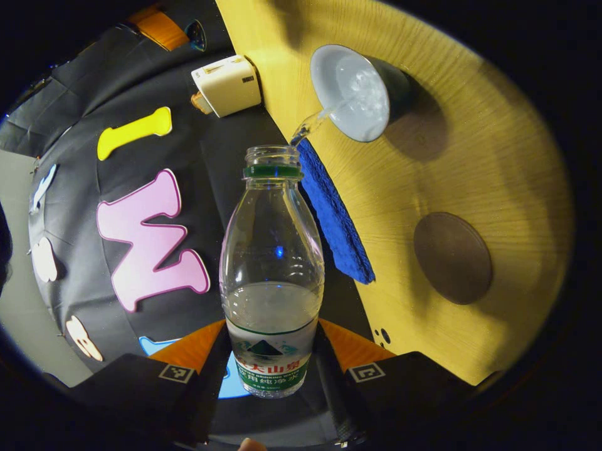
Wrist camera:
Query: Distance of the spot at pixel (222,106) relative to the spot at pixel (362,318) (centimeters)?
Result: 73.7 centimetres
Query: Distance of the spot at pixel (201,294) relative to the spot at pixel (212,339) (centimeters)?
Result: 32.0 centimetres
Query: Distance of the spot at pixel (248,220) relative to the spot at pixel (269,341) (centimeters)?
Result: 7.6 centimetres
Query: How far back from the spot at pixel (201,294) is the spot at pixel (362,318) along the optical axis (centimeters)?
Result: 8.9 centimetres
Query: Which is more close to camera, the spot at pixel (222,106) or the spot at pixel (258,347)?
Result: The spot at pixel (258,347)
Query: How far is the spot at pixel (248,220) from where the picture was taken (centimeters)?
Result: 9.6 centimetres
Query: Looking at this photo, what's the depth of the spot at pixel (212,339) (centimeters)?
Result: 9.8 centimetres
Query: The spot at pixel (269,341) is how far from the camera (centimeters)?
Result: 9.2 centimetres
